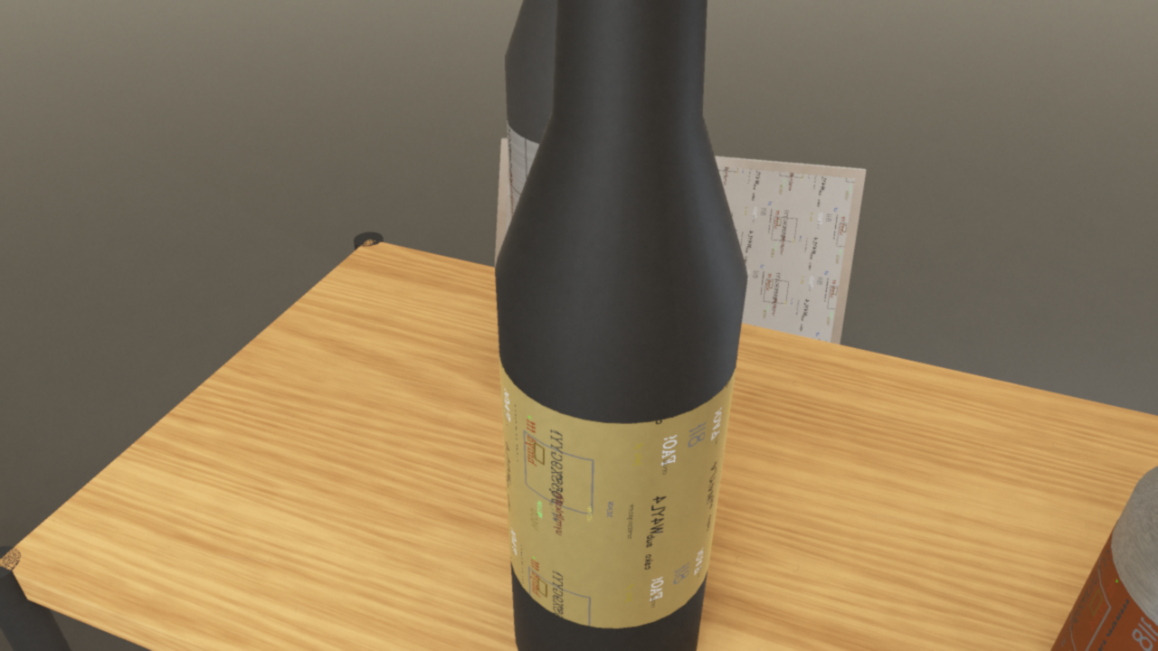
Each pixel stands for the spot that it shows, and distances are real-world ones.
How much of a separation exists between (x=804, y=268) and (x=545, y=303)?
2.313ft

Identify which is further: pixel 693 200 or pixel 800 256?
pixel 800 256

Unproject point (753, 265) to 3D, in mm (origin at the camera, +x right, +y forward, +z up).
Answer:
(166, 872, 57)

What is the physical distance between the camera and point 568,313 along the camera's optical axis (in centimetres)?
19.5

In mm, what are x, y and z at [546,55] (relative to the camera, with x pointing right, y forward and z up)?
(-11, 311, 92)

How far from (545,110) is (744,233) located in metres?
0.573

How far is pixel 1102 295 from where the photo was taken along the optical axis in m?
1.044

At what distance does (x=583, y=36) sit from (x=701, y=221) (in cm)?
4.5

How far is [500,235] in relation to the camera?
907 mm

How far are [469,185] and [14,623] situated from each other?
0.974m

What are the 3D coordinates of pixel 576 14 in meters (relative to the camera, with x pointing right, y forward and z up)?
(0.000, 0.173, 0.059)

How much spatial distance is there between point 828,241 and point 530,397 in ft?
2.273

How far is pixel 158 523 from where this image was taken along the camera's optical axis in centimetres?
33.2

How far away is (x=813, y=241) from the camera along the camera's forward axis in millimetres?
858

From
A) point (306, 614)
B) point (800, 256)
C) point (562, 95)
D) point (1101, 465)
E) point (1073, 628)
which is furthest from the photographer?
point (800, 256)

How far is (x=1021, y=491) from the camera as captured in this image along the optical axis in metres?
0.349

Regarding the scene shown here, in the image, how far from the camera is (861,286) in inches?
41.54

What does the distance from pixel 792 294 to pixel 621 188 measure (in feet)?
2.345

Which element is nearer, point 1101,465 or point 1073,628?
point 1073,628

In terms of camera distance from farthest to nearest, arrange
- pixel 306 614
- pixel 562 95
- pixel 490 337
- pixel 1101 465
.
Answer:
pixel 490 337
pixel 1101 465
pixel 306 614
pixel 562 95

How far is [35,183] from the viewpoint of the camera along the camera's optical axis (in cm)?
124.7

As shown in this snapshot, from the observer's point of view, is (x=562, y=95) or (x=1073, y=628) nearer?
(x=562, y=95)

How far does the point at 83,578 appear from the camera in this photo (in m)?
0.312
